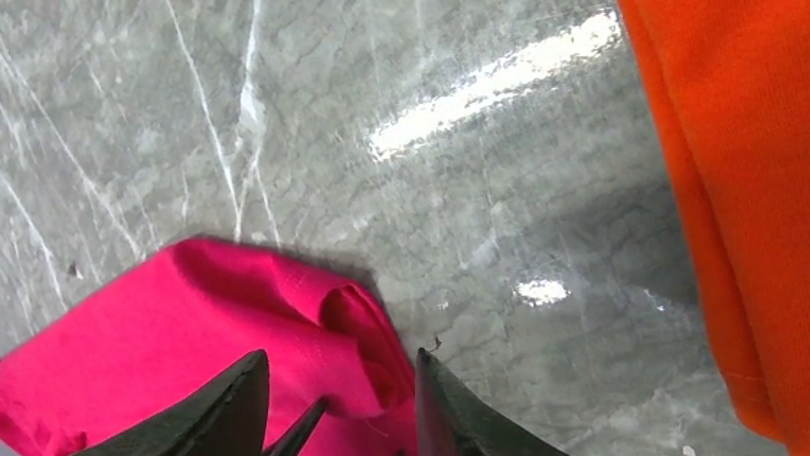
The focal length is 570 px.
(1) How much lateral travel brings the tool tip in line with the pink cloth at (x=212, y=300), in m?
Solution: 0.060 m left
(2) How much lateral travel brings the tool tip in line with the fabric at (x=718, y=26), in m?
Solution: 0.063 m right
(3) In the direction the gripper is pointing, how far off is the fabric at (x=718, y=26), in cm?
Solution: ~1.0 cm
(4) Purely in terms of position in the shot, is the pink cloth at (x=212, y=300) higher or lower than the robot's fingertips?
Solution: higher
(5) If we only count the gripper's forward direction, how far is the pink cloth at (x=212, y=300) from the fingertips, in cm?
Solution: ~7.6 cm
